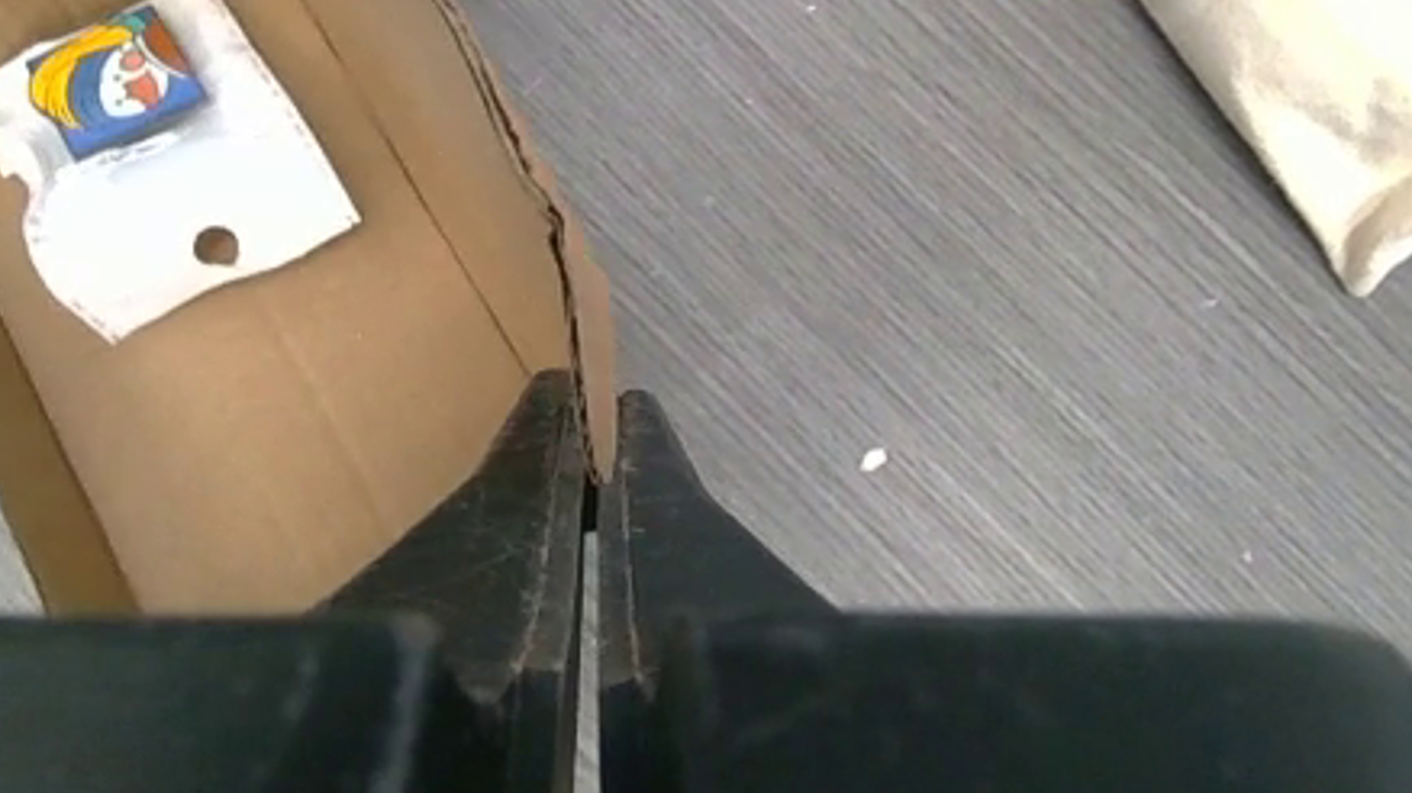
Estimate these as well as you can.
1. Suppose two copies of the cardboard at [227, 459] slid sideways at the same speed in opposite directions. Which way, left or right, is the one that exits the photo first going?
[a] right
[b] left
[b]
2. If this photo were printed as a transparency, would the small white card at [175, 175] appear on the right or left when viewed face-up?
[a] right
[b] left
[b]
